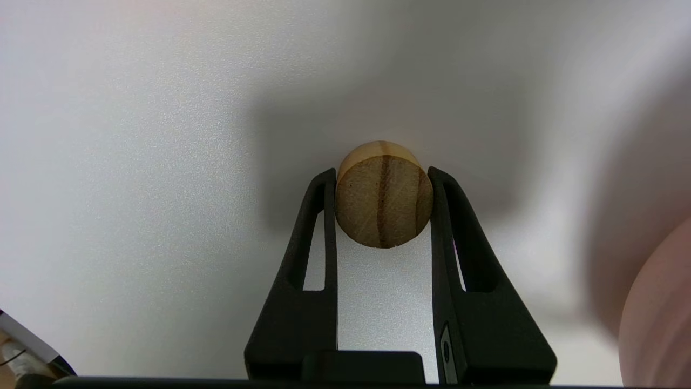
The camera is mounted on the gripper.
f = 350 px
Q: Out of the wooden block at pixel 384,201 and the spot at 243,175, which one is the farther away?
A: The spot at 243,175.
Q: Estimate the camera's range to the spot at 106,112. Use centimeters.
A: 12.0 cm.
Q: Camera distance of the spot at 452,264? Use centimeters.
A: 8.2 cm.
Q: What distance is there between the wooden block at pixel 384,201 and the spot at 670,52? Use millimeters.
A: 113 mm.
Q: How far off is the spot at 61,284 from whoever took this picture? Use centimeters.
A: 14.1 cm.
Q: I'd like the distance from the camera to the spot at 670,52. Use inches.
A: 4.7 in.
